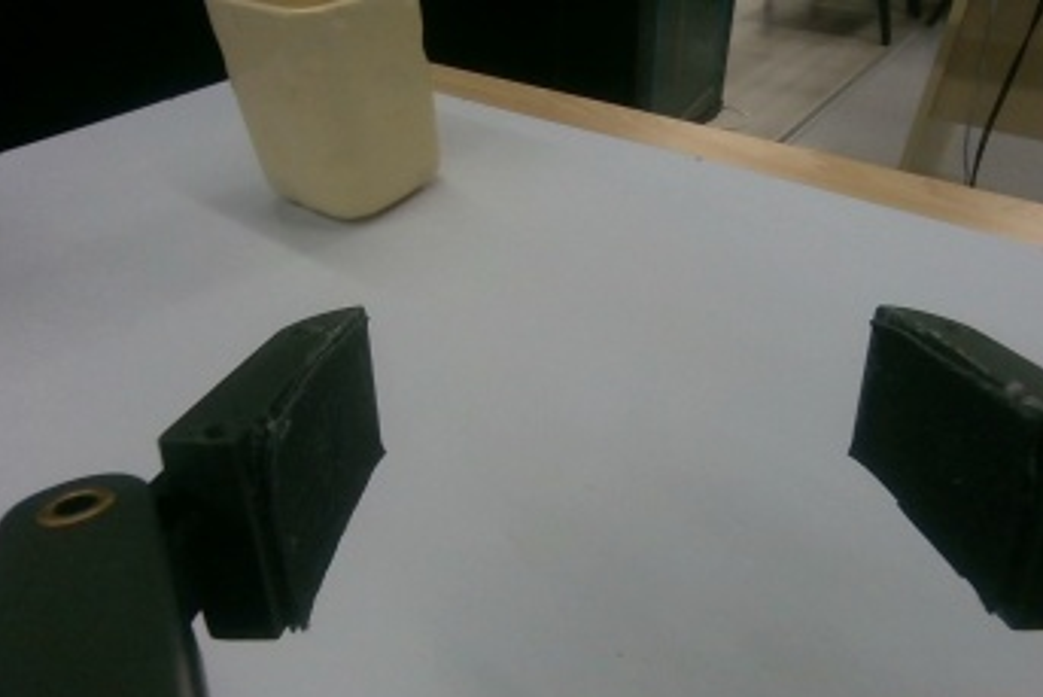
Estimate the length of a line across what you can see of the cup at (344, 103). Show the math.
True span ≈ 10.2 cm
Opposite edges: (242, 115), (432, 93)
Apparent span = √((432 − 242)² + (115 − 93)²) = 191 px
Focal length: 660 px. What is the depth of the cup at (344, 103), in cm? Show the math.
Depth = focal length × true span / apparent span = 660 × 10.2 / 191 = 35.2 cm
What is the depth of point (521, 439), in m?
0.249
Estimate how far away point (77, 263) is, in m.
0.346
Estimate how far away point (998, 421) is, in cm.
7.6
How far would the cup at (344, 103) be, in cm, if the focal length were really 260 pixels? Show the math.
Depth = focal length × true span / apparent span = 260 × 10.2 / 191 = 13.9 cm
